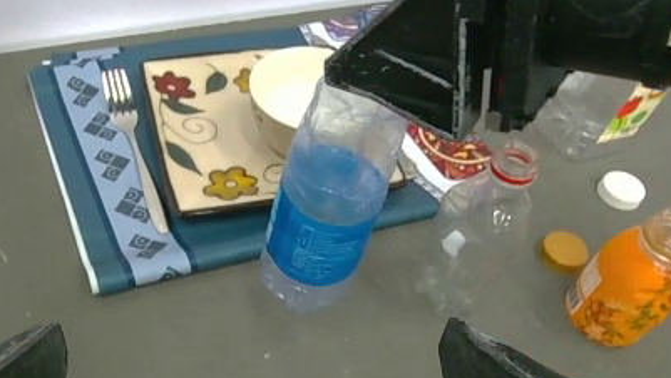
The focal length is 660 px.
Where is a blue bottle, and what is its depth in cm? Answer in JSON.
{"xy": [325, 213], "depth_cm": 36.1}
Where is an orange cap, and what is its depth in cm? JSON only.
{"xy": [564, 250], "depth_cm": 56.1}
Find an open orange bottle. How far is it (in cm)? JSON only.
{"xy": [630, 290], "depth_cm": 46.6}
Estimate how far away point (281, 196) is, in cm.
38.3
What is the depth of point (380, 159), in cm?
34.0
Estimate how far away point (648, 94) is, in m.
0.587
